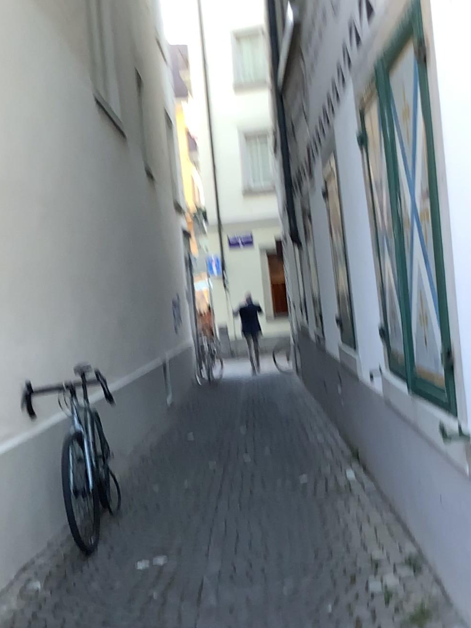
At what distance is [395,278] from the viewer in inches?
140

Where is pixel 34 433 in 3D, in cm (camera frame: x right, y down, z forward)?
(-119, 71, 450)

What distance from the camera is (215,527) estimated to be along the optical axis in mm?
4567

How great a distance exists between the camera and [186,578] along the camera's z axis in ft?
12.5

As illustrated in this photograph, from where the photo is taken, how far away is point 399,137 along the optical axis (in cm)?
320

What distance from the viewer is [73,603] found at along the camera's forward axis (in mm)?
3541

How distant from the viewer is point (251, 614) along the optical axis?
3288 millimetres

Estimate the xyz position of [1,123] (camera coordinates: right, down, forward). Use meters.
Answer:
(-1.36, -1.11, 4.49)

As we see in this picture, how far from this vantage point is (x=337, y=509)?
467 centimetres

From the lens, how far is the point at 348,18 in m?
4.08

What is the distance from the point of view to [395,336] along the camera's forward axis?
12.1ft

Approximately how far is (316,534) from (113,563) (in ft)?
3.67

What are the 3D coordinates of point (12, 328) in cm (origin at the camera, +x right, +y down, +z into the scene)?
(-128, 9, 439)
